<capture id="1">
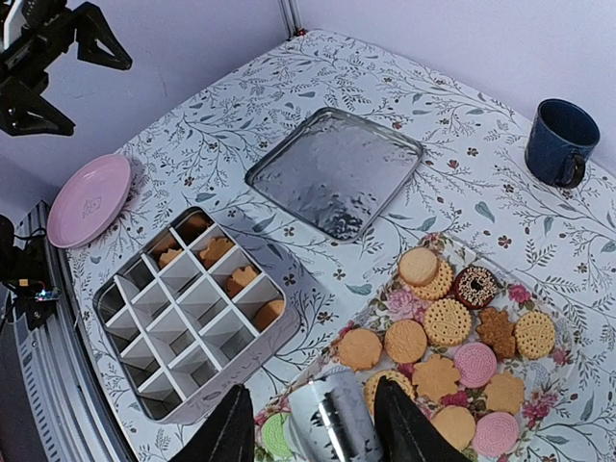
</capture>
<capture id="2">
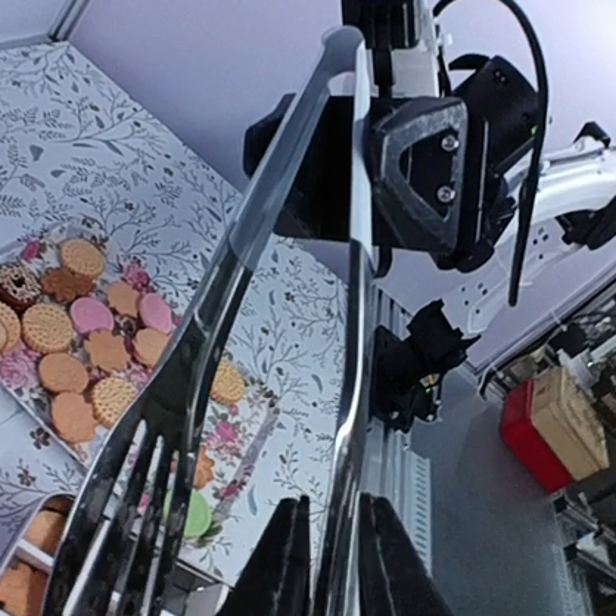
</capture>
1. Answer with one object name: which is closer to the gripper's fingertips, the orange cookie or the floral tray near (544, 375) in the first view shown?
the orange cookie
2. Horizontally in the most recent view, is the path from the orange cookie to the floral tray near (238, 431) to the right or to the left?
right
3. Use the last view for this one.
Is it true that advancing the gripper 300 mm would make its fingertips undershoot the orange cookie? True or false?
false
